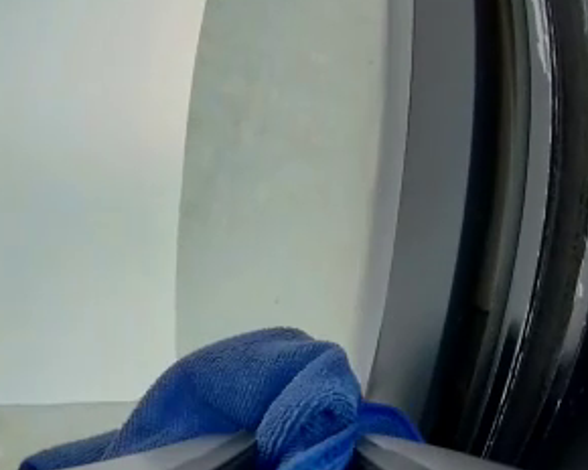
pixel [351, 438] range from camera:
0.078 m.
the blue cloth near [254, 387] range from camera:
0.087 m.
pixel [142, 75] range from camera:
0.121 m.
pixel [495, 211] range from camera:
0.099 m.
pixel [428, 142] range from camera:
0.114 m.
